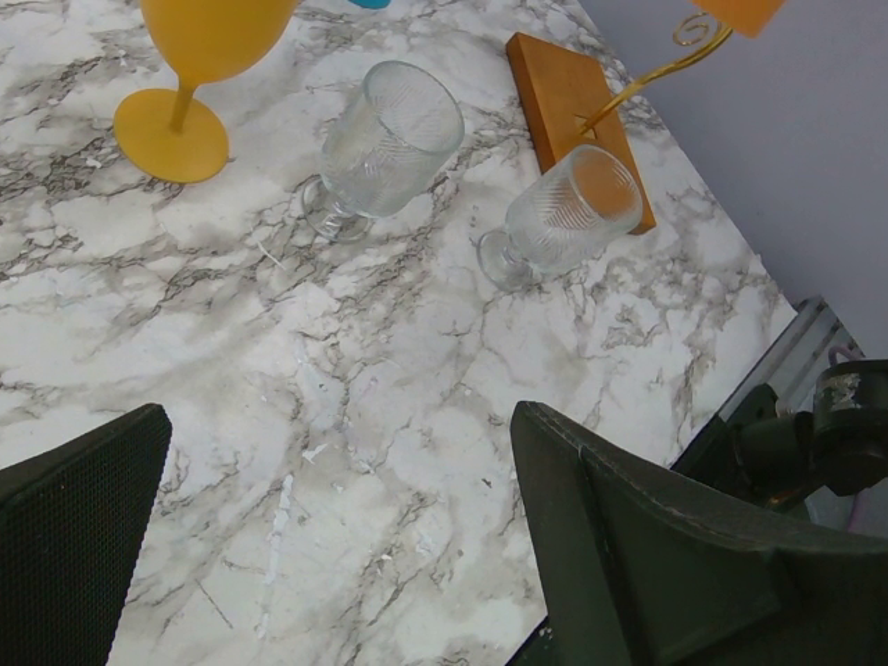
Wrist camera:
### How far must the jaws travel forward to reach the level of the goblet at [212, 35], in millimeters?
217 millimeters

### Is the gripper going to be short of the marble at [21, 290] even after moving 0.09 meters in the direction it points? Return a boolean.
true

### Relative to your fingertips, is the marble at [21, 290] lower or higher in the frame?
higher

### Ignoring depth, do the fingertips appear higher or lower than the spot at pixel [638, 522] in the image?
higher

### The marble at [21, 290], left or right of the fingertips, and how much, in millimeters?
left by 179 millimeters

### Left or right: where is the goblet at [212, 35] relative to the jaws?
left

